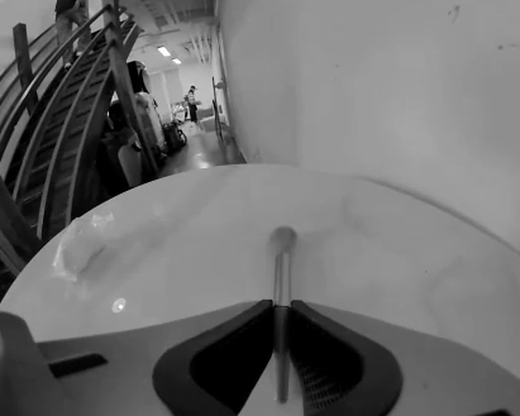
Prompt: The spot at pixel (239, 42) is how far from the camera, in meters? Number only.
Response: 1.075

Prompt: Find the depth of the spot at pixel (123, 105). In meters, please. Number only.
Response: 1.925

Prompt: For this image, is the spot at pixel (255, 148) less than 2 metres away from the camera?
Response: yes

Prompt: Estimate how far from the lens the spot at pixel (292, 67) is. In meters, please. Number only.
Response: 0.474

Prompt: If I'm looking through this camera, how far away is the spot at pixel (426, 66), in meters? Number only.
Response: 0.139

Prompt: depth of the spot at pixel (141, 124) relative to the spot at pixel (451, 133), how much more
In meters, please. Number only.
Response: 2.028

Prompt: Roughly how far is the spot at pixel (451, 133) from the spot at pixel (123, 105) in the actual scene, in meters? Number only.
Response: 2.825

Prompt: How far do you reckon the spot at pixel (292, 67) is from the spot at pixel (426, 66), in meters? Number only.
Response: 0.424

